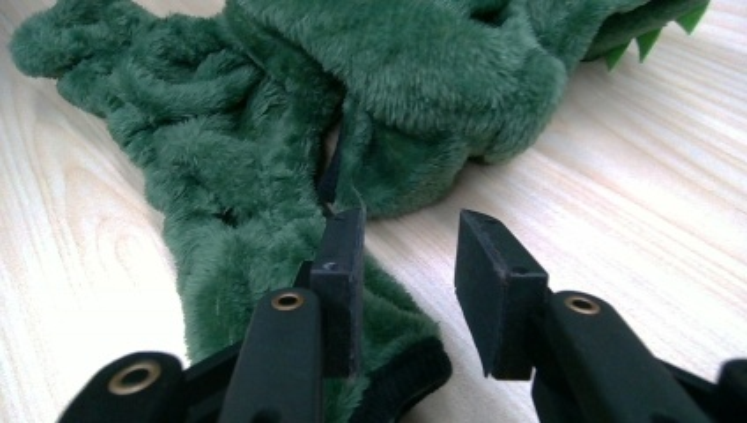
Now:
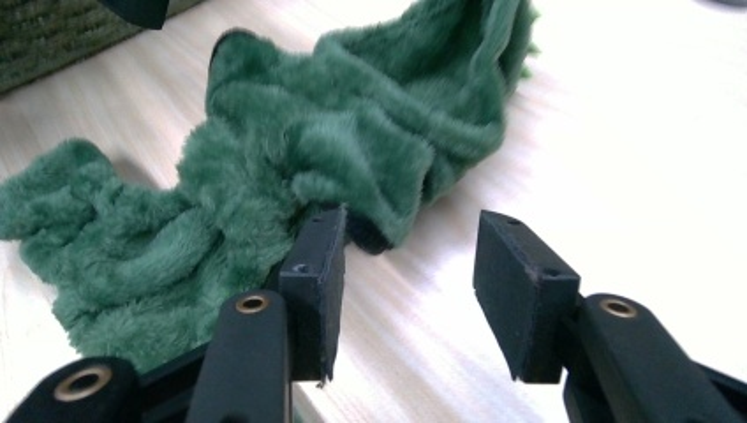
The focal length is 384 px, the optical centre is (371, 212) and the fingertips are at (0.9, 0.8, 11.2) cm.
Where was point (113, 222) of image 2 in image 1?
[152, 41]
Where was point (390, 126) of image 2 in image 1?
out of view
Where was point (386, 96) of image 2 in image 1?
out of view
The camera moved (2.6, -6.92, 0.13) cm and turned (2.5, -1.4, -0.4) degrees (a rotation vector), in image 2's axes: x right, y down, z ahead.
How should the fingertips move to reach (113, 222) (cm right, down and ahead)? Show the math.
Match in image 1: (152, 41)
Lens distortion: small
Corrected for the turn = (152, 41) rotated by (-2.5, 1.4, 0.4) degrees = (169, 61)
Shift in y = 61 - 222 = -161 px
Pixels from centre = 61 - 212 = -151 px
Depth = (focal length × move down - pixels from centre × move ahead) / shift = (384 × (-6.92) - (-151) × 0.13) / (-161) = (-2657.28 - (-19.63)) / (-161) = -2637.65 / (-161) = 16.4 cm
Right of the camera ≈ -11.2 cm
Down from the camera ≈ 0.4 cm
Offset = (right, down, depth) - fingertips = (-11.2, 0.4, 16.4) - (0.9, 0.8, 11.2) = (-12.1, -0.4, 5.2) cm
Would the fingertips close on that exact spot? no
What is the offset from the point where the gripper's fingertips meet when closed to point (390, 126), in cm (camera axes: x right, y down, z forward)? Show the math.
Match in image 1: out of view, so can't triangulate
Depth ≈ 15.3 cm
Right of the camera = (x - centre x) × depth / focal length = (390 - 371) × 15.3 / 384 = 0.8 cm
Down from the camera = (y - centre y) × depth / focal length = (126 - 212) × 15.3 / 384 = -3.4 cm
Offset = (right, down, depth) - fingertips = (0.8, -3.4, 15.3) - (0.9, 0.8, 11.2) = (-0.1, -4.2, 4.1) cm
Would the fingertips close on that exact spot? no
